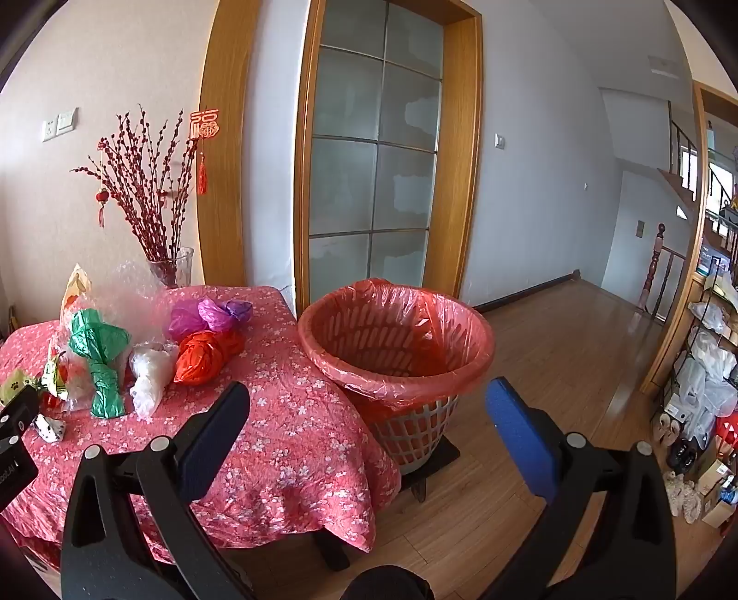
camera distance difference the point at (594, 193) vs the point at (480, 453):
1.7 metres.
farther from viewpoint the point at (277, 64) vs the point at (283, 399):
The point at (277, 64).
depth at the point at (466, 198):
1.5 metres.
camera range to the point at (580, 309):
2.2 metres.
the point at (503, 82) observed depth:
1.3 metres.
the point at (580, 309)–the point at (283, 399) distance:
2.9 metres.
